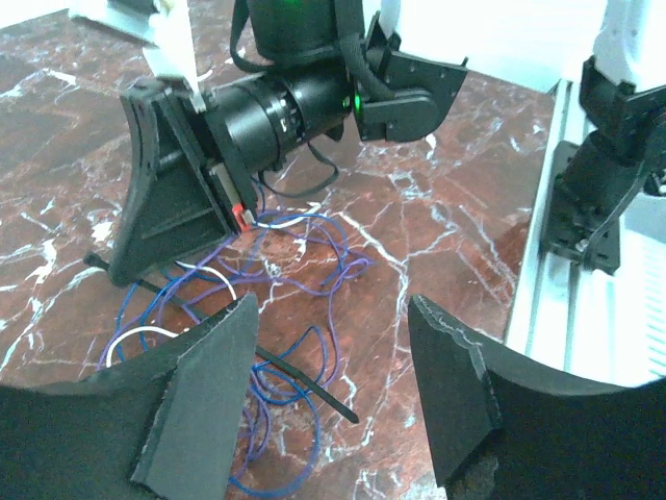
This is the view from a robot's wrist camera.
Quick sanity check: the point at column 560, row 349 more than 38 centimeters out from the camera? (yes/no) No.
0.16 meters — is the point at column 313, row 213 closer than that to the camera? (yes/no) No.
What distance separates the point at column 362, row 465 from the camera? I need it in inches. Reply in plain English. The point at column 362, row 465 is at a depth of 9.4 inches.
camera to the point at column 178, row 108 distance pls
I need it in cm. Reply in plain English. The range from the camera to the point at column 178, row 108 is 22.7 centimeters.
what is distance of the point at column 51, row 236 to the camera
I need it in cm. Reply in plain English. From where the picture was taken, the point at column 51, row 236 is about 31.9 centimeters away.
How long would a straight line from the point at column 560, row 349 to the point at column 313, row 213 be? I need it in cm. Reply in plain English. From the point at column 560, row 349 to the point at column 313, row 213 it is 22.8 centimeters.
